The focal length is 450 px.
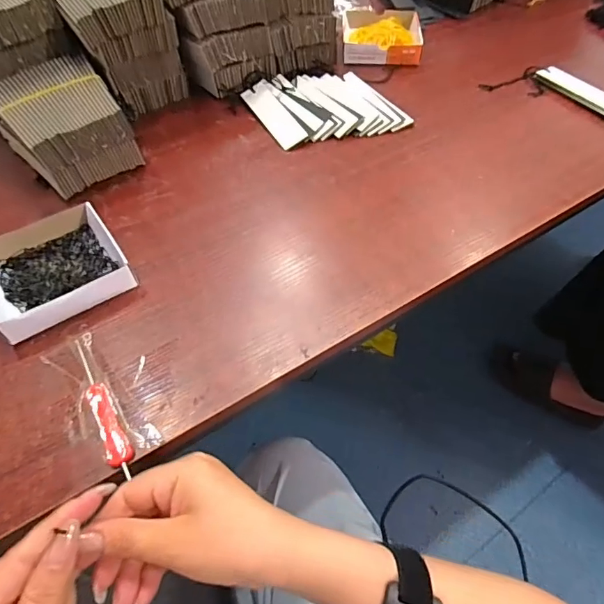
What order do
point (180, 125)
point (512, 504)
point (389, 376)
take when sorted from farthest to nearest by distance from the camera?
point (389, 376) > point (512, 504) > point (180, 125)

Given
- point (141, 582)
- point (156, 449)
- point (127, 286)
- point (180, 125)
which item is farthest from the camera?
point (180, 125)

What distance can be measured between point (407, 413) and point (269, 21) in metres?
0.85

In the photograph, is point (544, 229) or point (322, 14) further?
point (322, 14)

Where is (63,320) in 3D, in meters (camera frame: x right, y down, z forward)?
(-0.191, 0.015, 0.378)

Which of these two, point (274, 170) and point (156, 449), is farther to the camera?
point (274, 170)

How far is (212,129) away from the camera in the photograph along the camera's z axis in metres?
0.55

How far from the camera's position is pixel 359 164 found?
1.611ft

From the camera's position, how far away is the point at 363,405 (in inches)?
42.74

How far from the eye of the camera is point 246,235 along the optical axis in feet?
1.41

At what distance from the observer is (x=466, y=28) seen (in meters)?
0.70

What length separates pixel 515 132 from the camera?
0.52 metres

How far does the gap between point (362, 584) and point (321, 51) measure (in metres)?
0.62

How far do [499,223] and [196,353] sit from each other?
1.013 feet

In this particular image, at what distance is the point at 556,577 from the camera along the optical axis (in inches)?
33.20

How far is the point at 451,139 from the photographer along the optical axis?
51.6cm

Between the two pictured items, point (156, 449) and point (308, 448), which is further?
point (308, 448)

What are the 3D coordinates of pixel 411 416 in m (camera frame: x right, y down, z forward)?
(0.263, 0.271, 1.051)

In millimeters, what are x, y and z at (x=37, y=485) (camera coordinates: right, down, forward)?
(-166, 116, 300)

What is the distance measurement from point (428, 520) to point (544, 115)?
784mm

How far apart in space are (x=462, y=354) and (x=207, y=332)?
0.85 m

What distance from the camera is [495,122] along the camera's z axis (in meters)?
0.53

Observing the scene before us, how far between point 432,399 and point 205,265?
0.81 meters
